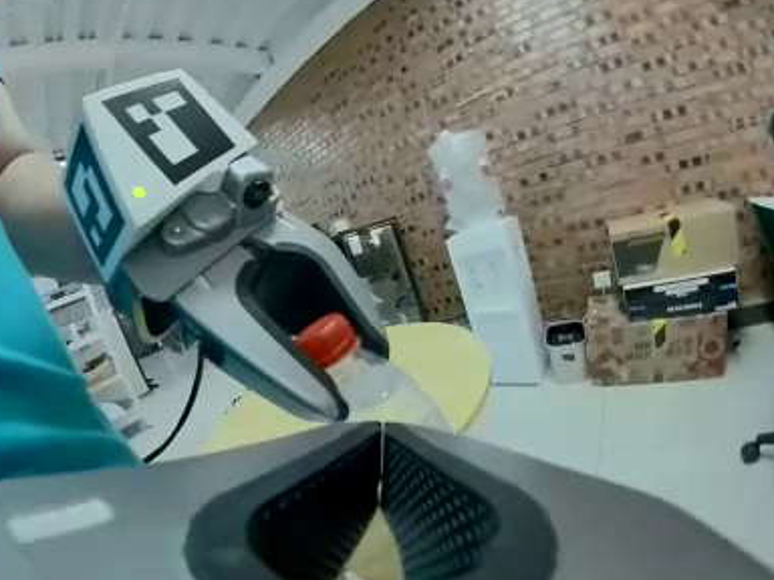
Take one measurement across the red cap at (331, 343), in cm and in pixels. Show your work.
True size: about 2.4 cm
Endpoints: (315, 322), (344, 361)
Apparent size = sqrt((344 - 315)^2 + (361 - 322)^2) = 49 px
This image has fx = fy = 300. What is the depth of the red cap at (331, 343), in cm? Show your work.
Depth = focal length * true size / apparent size = 300 * 2.4 / 49 = 14.7 cm
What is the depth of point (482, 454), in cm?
8.4
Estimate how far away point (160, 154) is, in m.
0.116
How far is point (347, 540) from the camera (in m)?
0.083
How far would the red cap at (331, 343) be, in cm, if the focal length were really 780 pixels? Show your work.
Depth = focal length * true size / apparent size = 780 * 2.4 / 49 = 38.2 cm
